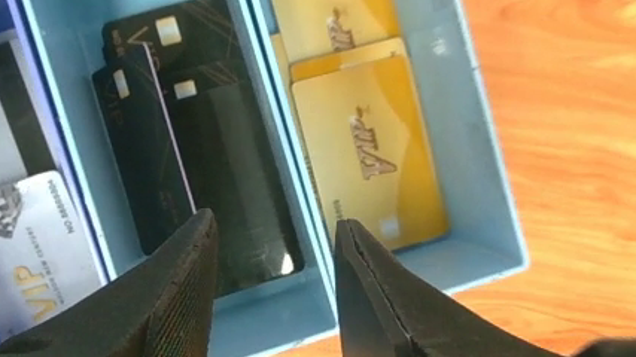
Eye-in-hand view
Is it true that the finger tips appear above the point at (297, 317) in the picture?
yes
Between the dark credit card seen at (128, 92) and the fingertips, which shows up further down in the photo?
the fingertips
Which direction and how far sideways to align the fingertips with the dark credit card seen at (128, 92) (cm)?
6.6 left
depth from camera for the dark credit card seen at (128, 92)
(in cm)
27.7
